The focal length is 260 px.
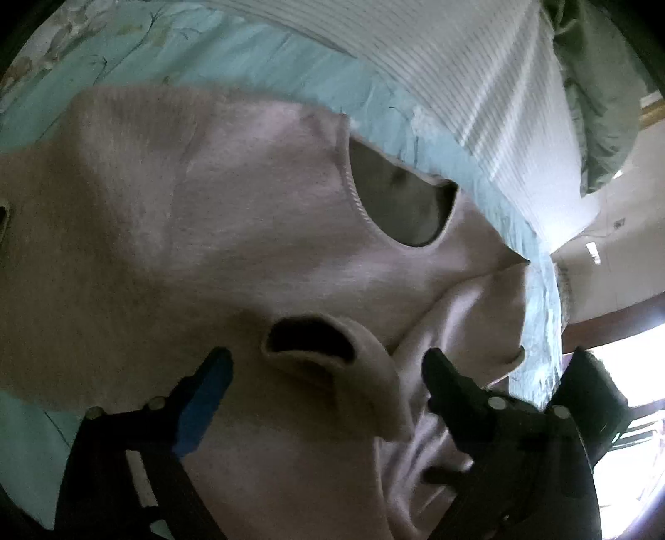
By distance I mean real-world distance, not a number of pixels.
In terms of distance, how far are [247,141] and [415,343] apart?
21.5 cm

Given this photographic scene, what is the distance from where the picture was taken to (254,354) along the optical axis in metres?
0.150

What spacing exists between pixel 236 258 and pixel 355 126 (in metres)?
0.171

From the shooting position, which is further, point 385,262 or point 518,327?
point 518,327

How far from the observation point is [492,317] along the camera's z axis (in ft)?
1.020

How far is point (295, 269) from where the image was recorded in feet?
0.574

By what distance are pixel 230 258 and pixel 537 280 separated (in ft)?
2.191

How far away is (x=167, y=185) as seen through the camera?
131mm

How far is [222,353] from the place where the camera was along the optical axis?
4.01 inches

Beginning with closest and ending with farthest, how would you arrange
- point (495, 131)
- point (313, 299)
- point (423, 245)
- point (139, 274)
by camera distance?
point (139, 274)
point (313, 299)
point (423, 245)
point (495, 131)

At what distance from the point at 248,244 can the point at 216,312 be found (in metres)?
0.048

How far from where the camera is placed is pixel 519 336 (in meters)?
0.310

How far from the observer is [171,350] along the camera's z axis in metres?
0.122

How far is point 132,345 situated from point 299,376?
105 mm

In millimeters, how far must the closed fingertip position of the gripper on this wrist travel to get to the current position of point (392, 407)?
61

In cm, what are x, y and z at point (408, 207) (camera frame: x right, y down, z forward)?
(8.3, -7.3, 24.8)

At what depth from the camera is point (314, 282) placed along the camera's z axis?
0.595 ft

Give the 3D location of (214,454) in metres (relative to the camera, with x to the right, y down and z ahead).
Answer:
(-0.069, 0.107, 0.118)

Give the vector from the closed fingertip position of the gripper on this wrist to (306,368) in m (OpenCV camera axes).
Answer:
(-0.013, 0.022, 0.024)

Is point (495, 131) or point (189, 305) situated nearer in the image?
point (189, 305)

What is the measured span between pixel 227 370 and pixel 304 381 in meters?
0.071

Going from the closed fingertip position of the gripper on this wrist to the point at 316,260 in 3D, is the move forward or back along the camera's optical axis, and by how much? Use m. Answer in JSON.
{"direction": "forward", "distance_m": 0.055}

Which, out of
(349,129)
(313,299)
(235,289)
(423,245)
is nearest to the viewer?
(235,289)

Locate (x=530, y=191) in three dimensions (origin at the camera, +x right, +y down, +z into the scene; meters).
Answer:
(0.459, -0.197, 0.426)

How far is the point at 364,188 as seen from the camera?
21.8 cm

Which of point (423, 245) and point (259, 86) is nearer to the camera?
point (259, 86)

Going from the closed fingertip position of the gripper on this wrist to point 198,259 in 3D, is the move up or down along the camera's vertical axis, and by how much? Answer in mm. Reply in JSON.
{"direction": "up", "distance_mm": 46}
